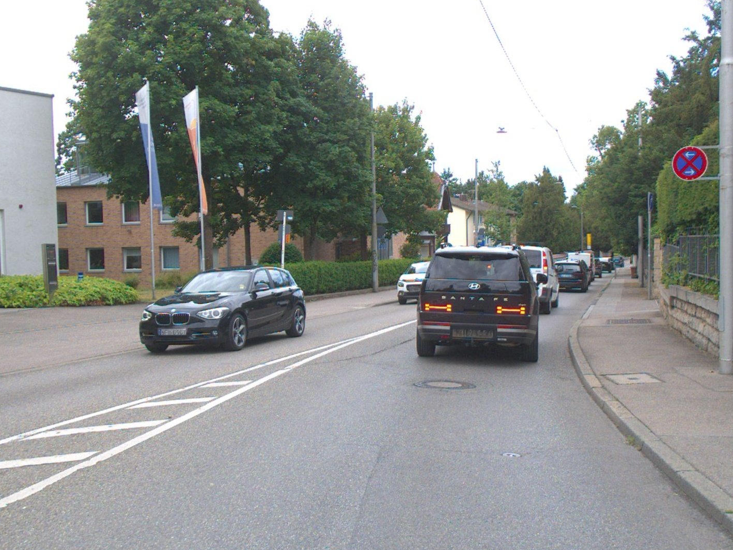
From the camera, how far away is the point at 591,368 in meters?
11.6

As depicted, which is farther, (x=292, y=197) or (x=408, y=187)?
(x=408, y=187)

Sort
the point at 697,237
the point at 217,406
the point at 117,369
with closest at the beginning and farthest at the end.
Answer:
the point at 217,406 → the point at 117,369 → the point at 697,237

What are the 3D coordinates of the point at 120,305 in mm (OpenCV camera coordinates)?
(-7991, 926, 26937)

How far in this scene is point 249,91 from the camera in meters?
32.9

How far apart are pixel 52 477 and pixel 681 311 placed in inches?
497

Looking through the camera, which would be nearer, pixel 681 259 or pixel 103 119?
pixel 681 259

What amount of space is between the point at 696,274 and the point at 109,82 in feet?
79.5

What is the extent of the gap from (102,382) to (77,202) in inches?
1918

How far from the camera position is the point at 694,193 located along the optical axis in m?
14.0

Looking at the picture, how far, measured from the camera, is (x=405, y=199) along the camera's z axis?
162ft

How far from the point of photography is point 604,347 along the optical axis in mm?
13908

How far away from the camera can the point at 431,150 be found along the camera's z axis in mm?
51708

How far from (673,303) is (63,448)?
491 inches

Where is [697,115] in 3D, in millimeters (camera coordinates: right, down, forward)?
(13125, -6030, 33180)

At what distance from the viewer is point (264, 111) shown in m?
33.1

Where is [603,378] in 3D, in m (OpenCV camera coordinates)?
(3.02, 1.25, 10.72)

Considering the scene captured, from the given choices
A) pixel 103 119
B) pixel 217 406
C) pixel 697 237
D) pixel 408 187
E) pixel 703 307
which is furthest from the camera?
pixel 408 187

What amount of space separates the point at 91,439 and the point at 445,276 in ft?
20.6

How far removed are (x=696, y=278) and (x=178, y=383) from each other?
31.4 feet

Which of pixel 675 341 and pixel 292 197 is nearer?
pixel 675 341

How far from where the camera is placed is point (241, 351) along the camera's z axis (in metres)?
14.3

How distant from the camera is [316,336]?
55.2 ft
